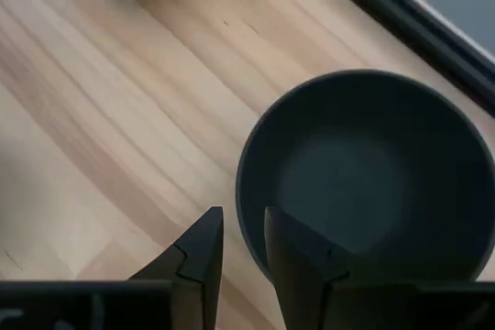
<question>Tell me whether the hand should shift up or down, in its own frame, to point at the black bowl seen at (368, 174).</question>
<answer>Down.</answer>
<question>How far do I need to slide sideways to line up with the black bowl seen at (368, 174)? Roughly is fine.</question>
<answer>Right 11cm.</answer>
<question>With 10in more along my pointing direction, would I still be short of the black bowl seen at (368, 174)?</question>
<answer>No.</answer>
